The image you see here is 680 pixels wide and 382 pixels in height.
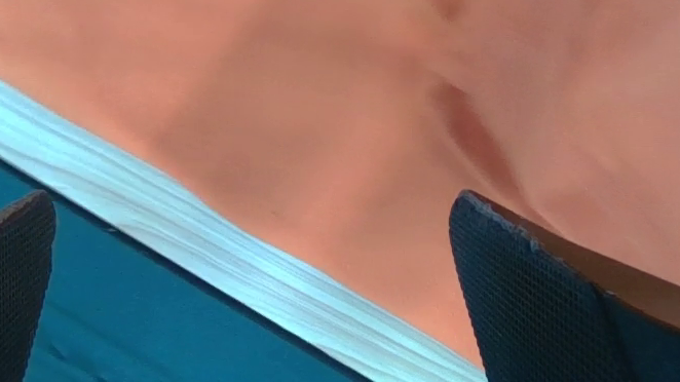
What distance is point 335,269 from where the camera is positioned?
0.728 ft

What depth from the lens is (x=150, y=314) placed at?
9.25 inches

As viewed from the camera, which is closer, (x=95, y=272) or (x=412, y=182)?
(x=412, y=182)

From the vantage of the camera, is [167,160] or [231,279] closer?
[167,160]

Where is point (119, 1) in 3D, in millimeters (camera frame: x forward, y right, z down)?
(183, -64, -55)

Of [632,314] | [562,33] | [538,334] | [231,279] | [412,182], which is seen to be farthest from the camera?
[231,279]

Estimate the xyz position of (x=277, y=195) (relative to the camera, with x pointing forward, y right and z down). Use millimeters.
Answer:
(210, -20, 1)

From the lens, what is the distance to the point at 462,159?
20.0 centimetres

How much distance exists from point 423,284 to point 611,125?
0.244 feet

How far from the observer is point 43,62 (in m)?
0.193

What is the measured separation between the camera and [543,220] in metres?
0.207

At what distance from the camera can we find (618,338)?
87 millimetres

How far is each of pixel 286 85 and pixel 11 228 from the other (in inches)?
3.75

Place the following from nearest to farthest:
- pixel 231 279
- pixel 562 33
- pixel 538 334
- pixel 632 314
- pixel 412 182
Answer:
pixel 632 314 → pixel 538 334 → pixel 562 33 → pixel 412 182 → pixel 231 279

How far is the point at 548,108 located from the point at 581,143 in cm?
1.5

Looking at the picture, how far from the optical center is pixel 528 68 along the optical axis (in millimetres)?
186

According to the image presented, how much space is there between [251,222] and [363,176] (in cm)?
4.0

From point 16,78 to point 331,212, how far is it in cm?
10.8

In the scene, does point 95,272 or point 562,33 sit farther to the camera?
point 95,272

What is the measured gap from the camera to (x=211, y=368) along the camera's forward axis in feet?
0.801

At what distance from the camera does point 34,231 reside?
0.129 meters

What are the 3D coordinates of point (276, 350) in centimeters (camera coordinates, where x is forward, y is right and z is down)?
(23.9, -2.3, 5.6)
